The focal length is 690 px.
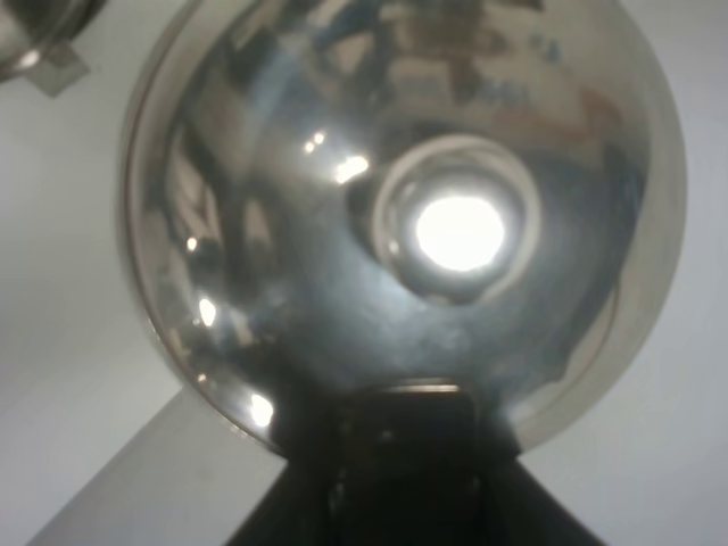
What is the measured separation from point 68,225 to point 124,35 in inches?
2.99

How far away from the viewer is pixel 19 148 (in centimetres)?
22.2

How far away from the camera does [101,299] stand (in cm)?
29.0

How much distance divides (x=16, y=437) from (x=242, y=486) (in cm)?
10.7

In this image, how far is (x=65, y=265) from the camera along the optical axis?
0.876 feet

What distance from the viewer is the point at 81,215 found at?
0.835 ft

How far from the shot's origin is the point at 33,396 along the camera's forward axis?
309 millimetres

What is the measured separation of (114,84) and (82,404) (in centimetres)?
17.1

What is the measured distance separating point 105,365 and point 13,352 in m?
0.046

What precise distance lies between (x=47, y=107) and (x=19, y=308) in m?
0.090

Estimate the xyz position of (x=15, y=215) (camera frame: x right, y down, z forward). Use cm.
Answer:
(-12.0, -2.0, 23.9)

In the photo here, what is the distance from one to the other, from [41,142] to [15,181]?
16 mm

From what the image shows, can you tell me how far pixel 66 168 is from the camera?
237 mm

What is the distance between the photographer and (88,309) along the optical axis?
0.952 feet

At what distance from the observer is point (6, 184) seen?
0.228 meters

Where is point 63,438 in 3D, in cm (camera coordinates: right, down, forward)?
(-14.8, 8.0, 34.1)

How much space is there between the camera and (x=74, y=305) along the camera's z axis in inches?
11.18

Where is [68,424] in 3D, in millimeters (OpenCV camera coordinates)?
(-144, 73, 338)
